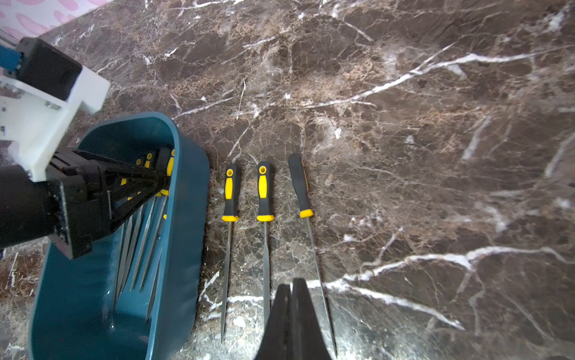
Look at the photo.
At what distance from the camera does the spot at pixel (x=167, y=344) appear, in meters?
Approximately 0.175 m.
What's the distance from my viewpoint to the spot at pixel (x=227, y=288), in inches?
Approximately 8.6 in.
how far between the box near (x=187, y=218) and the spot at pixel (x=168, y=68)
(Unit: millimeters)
Approximately 250 mm.
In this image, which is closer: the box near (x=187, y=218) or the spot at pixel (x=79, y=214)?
The spot at pixel (x=79, y=214).
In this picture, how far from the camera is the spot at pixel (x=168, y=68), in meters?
Approximately 0.320 m.
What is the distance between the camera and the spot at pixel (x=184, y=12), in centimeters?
Approximately 33.7 cm.
